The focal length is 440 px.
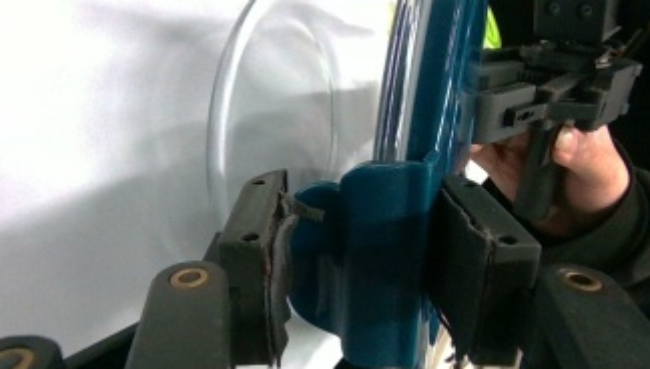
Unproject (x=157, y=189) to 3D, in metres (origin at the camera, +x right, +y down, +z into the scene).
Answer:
(-0.059, 0.002, 0.152)

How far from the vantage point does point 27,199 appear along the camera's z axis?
11.8cm

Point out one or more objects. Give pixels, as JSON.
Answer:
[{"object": "glass bowl", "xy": [305, 83]}]

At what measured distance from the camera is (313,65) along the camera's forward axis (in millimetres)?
257

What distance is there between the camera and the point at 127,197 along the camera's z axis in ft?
0.467

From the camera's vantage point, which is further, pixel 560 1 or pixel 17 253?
pixel 560 1

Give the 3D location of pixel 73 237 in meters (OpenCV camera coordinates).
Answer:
(-0.073, 0.015, 0.124)

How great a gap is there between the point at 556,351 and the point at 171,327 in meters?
0.054

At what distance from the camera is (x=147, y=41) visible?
0.561 feet

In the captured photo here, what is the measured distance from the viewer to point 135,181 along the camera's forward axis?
0.146 m

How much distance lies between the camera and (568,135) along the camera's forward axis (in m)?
0.241

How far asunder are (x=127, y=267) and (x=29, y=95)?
2.33 inches

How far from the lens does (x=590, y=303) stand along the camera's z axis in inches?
2.49

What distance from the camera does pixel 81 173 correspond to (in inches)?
5.23

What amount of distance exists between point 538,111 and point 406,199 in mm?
148

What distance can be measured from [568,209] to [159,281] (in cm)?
30.2

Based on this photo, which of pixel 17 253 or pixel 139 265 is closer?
pixel 17 253

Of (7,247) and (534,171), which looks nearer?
(7,247)
